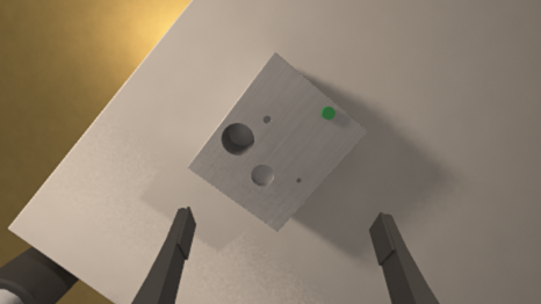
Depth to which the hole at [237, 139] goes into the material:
43 millimetres
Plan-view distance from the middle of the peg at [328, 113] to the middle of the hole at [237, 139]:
87 millimetres
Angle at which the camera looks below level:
76°
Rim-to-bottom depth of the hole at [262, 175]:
8 millimetres
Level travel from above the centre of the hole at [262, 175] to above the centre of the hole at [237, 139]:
43 millimetres
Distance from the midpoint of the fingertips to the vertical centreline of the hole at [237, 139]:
40 millimetres
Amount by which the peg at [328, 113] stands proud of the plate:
7 millimetres
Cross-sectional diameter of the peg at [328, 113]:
12 millimetres
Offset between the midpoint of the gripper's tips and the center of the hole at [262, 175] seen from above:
24 millimetres
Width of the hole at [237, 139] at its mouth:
31 millimetres
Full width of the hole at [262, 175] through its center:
23 millimetres
